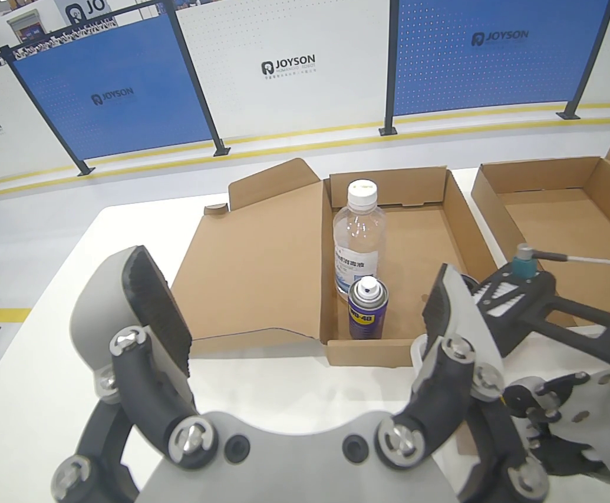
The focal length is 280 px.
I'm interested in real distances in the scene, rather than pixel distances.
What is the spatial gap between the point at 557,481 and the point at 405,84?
247.7 cm

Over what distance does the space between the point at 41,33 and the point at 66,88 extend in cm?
51.6

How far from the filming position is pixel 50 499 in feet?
0.94

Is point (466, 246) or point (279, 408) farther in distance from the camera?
point (466, 246)

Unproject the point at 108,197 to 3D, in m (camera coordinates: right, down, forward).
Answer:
(-1.646, -0.456, 2.249)

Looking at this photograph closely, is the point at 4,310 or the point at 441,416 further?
the point at 4,310

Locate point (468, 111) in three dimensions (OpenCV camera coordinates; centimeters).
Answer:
(138.5, -119.4, 236.3)

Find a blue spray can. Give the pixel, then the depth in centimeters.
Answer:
(368, 310), 30.3 centimeters

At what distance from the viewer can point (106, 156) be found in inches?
105.07

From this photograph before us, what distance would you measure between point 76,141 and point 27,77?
60.1 centimetres

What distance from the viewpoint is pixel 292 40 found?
6.367 feet

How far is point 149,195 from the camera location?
217.0 cm

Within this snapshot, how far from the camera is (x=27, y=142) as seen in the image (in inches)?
99.63

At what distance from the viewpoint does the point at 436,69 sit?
2.05 metres

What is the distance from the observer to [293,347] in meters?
0.38

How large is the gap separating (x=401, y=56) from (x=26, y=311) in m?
2.96

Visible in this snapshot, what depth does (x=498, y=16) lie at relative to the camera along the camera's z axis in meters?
1.78

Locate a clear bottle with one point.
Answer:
(359, 245)

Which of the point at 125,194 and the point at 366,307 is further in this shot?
the point at 125,194
